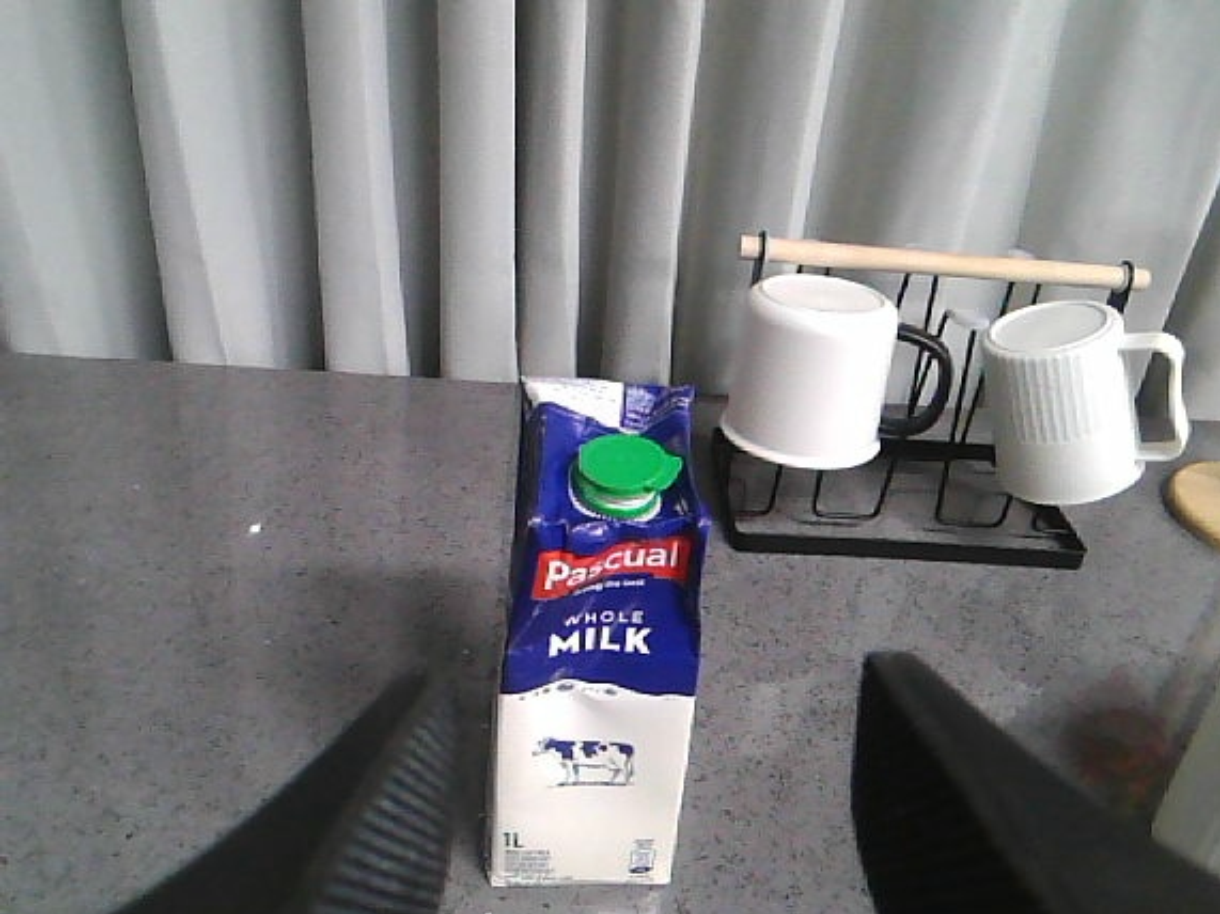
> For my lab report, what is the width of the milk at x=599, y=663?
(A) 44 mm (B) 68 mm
(B)
